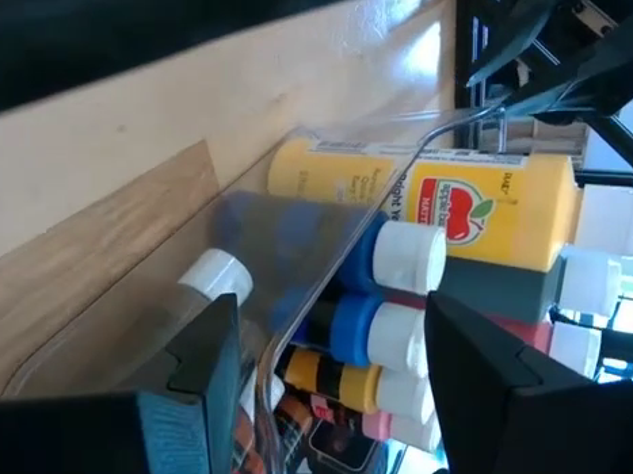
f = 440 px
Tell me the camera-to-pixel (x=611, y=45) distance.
23 cm.
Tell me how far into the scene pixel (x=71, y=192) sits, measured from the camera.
15 cm or so.
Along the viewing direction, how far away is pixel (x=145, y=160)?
About 17 cm.
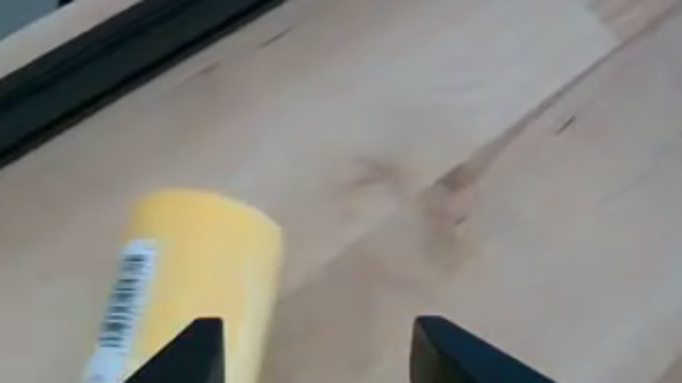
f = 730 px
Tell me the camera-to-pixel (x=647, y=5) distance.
34 cm.
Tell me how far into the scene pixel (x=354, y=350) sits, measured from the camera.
25 cm or so.
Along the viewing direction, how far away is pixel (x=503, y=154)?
About 29 cm.
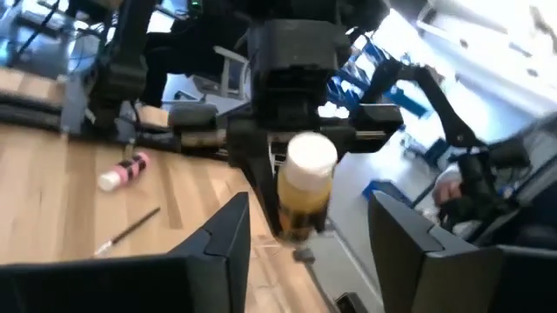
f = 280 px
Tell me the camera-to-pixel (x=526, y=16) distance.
381 cm.
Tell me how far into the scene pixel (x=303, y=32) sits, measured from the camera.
18 cm or so.
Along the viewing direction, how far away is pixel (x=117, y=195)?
About 46 cm.
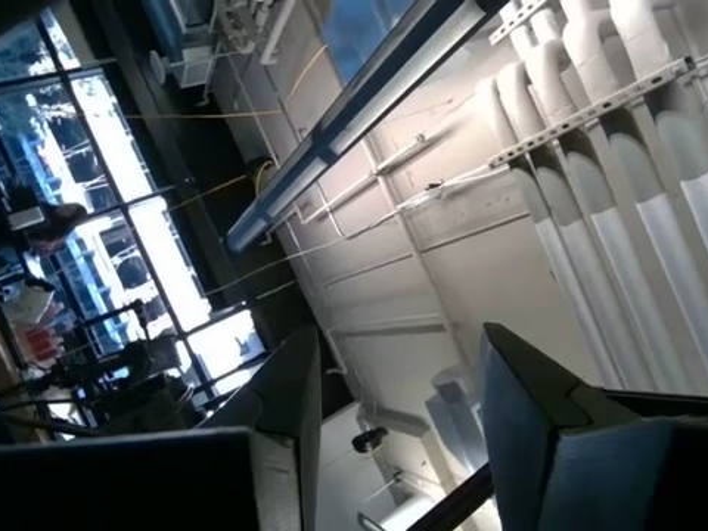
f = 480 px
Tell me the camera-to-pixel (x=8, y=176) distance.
365 cm.
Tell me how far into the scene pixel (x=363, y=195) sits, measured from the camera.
356 cm or so.
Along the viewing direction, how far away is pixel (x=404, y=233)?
About 332 cm.
